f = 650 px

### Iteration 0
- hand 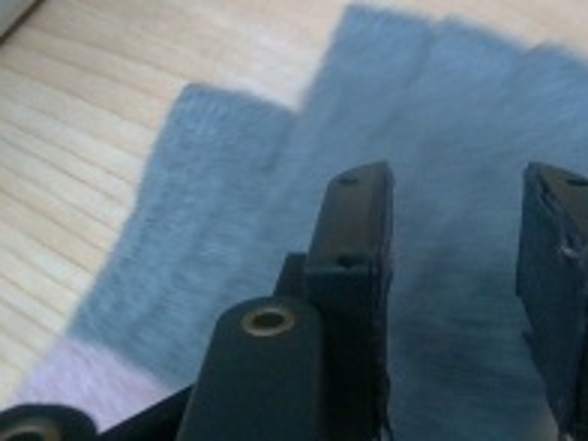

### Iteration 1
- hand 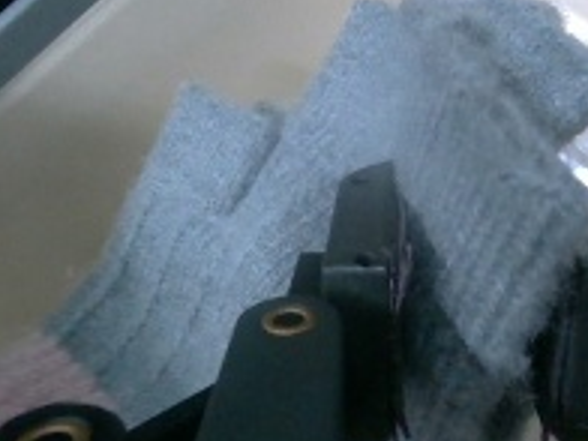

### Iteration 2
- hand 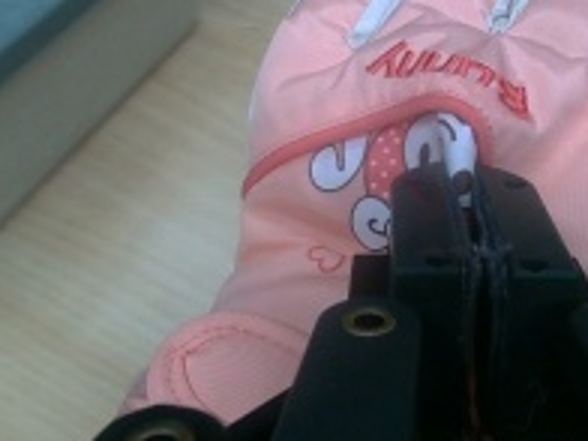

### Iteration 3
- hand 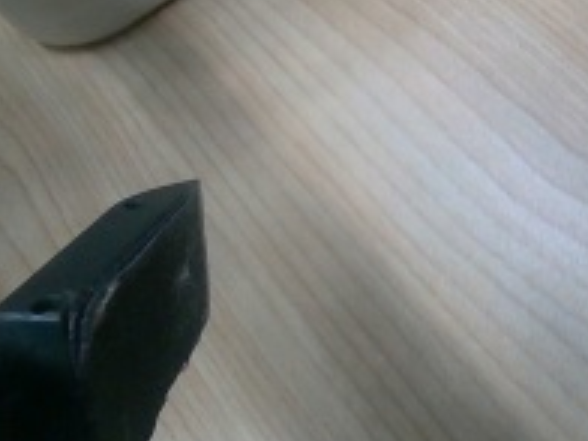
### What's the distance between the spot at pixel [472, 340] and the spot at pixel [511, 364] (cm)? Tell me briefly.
The distance is about 0.9 cm.

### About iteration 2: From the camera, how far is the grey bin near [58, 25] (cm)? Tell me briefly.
It's about 29.1 cm away.

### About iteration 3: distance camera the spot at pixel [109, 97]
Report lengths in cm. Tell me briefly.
20.0 cm.

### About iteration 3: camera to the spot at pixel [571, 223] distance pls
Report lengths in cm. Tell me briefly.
About 13.8 cm from the camera.

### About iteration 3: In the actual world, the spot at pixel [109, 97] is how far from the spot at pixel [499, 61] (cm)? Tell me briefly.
Looks like 11.3 cm.

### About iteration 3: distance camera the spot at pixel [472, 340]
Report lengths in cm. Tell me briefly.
Roughly 13.4 cm.

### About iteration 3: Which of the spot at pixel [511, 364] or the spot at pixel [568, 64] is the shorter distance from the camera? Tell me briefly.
The spot at pixel [511, 364], it seems.

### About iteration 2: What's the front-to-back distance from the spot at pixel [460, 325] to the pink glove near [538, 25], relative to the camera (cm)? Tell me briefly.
The pink glove near [538, 25] sits 6.4 cm further back.

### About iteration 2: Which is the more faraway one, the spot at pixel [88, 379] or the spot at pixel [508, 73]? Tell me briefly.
The spot at pixel [88, 379] is the farther one.

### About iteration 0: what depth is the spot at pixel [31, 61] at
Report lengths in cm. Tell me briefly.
Estimated at 18.8 cm.

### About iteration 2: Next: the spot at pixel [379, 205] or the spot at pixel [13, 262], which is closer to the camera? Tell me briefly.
It's the spot at pixel [379, 205].

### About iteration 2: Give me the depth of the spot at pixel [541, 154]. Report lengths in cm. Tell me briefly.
Maybe 12.4 cm.

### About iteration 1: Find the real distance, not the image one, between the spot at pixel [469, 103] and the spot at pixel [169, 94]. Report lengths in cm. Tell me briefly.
The distance is about 12.0 cm.

